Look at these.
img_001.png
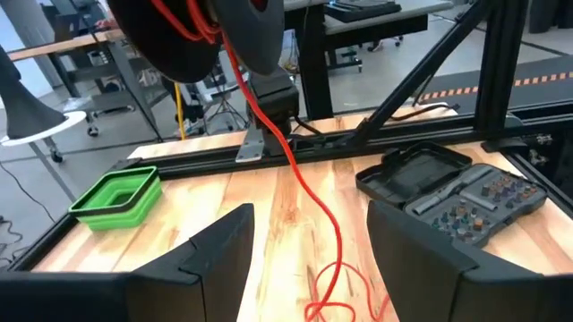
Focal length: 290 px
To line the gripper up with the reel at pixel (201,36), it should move 0.042m to the left and 0.063m up.
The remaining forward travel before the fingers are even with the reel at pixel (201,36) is 0.020m.
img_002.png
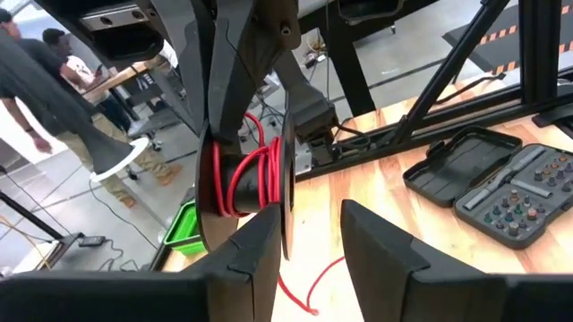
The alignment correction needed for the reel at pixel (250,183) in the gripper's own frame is 0.027m to the left and 0.004m up.
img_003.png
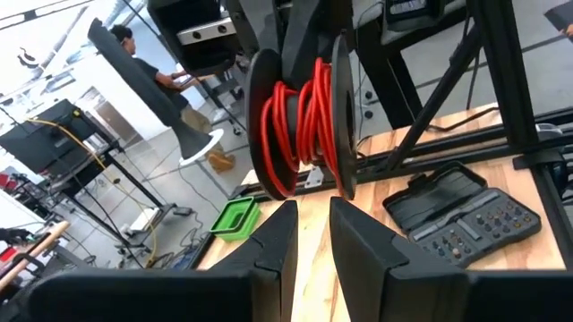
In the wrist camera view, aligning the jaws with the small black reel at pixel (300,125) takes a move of 0.006m to the left and 0.030m up.
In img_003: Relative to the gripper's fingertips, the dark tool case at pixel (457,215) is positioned 0.249m to the right, 0.172m down and 0.297m forward.
